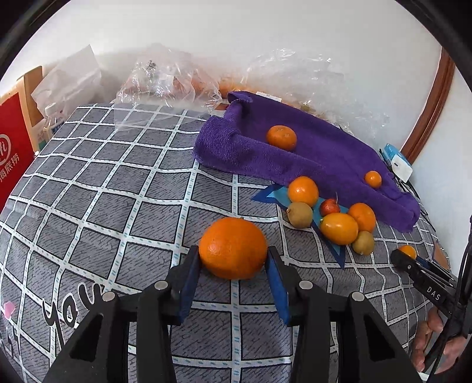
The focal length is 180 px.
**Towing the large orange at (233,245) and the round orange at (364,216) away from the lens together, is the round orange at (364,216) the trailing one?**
no

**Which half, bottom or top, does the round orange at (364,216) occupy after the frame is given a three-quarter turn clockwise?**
top

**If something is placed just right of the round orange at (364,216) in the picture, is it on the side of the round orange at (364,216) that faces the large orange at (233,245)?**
no

